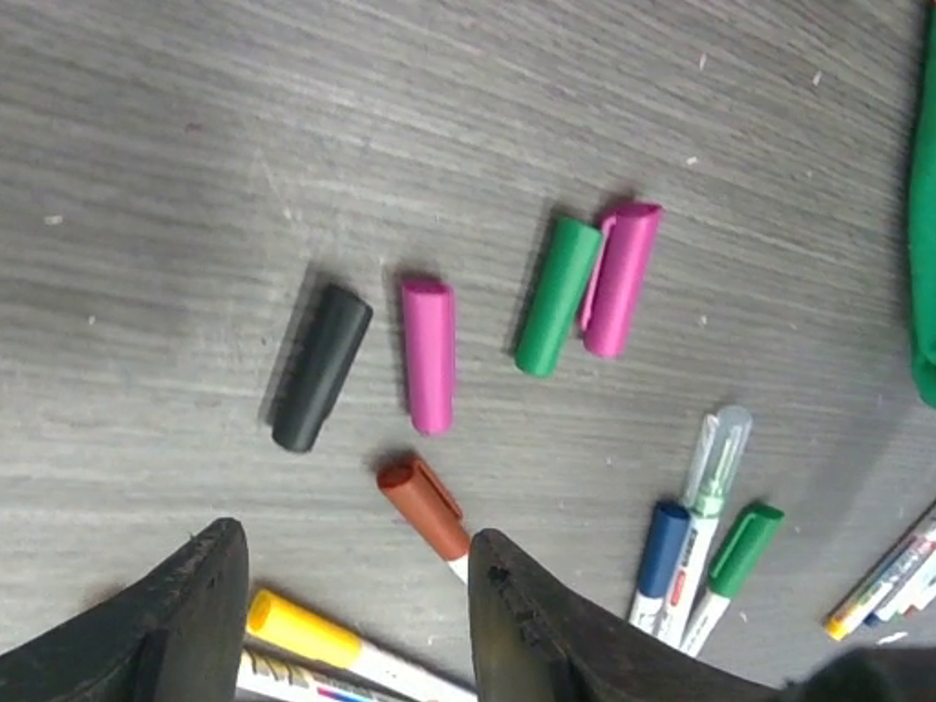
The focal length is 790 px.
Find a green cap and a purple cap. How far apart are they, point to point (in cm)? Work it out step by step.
Green cap: pixel (574, 236), depth ≈ 19.2 cm
Purple cap: pixel (627, 227), depth ≈ 19.8 cm
Gap in the image plane ≈ 1.5 cm
Depth gap = 19.8 − 19.2 = 0.6 cm
Total distance = √(gap in the image plane² + depth gap²) = √(1.5² + 0.6²) = 1.6 cm
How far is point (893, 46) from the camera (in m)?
0.215
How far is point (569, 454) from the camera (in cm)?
24.9
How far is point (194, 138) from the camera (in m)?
0.153
